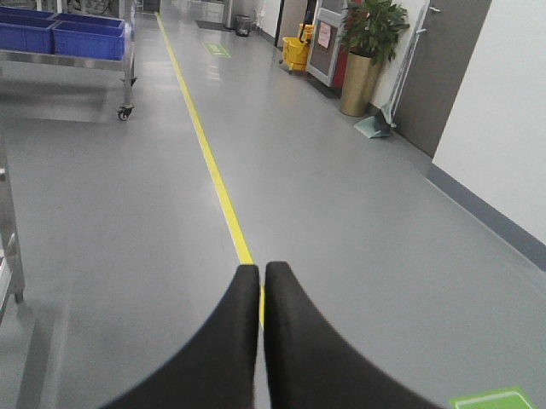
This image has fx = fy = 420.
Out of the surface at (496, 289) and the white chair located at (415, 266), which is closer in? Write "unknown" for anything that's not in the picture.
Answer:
unknown
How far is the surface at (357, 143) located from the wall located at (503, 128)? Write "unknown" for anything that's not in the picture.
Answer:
Around 1.10m.
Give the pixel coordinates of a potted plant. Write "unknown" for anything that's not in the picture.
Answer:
(367, 51)
